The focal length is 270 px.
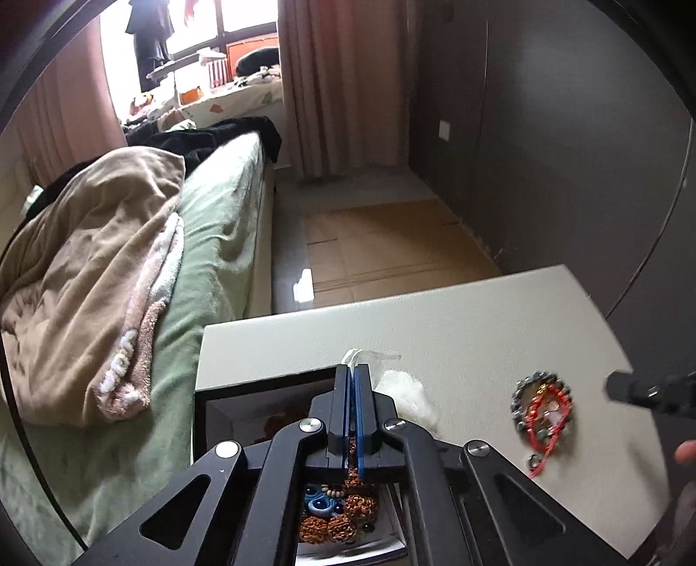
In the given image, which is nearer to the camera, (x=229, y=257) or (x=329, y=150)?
(x=229, y=257)

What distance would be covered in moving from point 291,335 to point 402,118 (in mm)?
1459

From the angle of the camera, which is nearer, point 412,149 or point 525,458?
point 525,458

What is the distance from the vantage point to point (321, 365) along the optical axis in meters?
0.213

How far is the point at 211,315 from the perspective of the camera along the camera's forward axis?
297 mm

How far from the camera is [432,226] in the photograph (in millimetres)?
1080

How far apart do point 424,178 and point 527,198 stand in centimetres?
78.9

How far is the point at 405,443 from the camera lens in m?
0.069

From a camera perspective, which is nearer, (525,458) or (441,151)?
(525,458)

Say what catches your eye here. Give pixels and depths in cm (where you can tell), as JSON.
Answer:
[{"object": "thin clear plastic bag", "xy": [369, 359]}, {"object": "open black box", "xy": [225, 392], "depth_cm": 14.4}]

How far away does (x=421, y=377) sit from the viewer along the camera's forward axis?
0.201 metres

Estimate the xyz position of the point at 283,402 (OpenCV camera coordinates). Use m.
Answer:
(-0.041, 0.062, 0.155)

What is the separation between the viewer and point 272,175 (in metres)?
1.145

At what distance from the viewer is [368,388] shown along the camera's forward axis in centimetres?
10.1

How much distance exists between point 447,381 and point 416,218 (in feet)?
3.441

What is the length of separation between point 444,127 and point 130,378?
133.6 cm

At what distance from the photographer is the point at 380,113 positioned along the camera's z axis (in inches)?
45.62

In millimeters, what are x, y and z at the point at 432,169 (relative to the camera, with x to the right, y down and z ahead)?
(424, -687, 1212)
